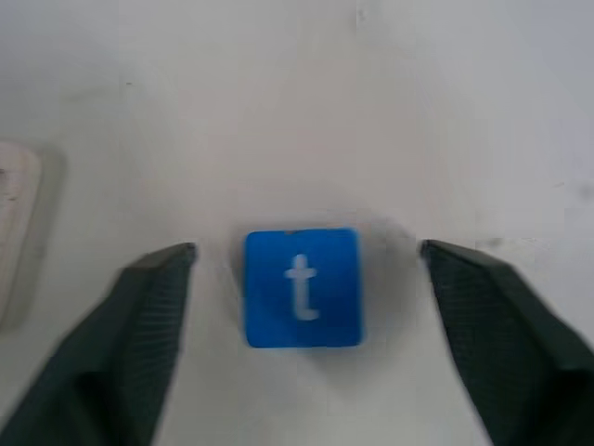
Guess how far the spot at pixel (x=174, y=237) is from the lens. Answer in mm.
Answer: Roughly 118mm.
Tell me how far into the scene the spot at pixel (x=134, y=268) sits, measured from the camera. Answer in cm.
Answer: Roughly 7.7cm.
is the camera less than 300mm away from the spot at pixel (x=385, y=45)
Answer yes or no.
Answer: Yes.
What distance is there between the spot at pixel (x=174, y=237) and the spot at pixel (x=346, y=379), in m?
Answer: Roughly 0.068m.
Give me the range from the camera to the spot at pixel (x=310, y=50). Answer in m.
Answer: Roughly 0.136m.
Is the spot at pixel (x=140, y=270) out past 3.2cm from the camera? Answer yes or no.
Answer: Yes.
